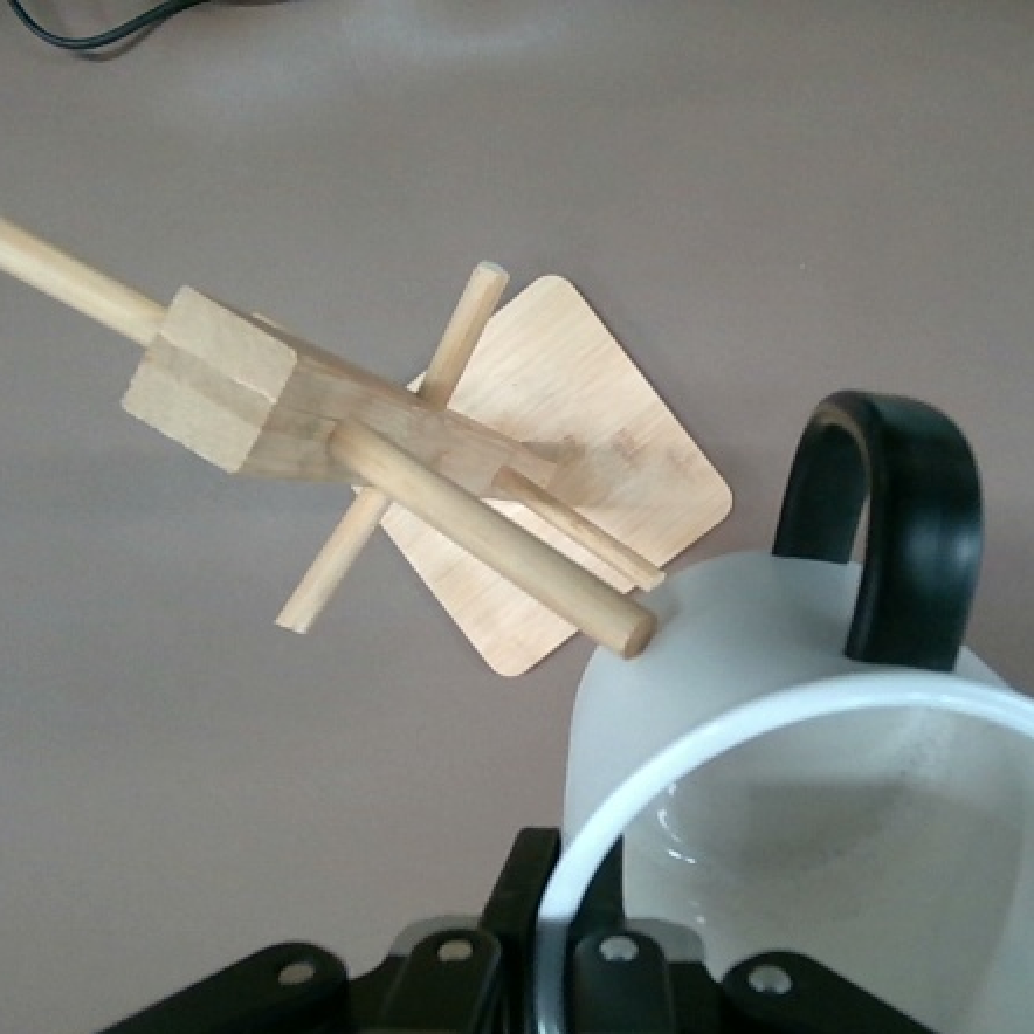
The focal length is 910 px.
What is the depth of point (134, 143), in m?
0.502
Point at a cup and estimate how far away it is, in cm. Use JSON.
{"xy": [824, 784], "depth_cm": 20.4}
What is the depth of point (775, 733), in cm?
20.2
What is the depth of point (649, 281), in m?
0.486
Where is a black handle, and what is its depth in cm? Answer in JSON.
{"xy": [890, 455], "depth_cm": 12.1}
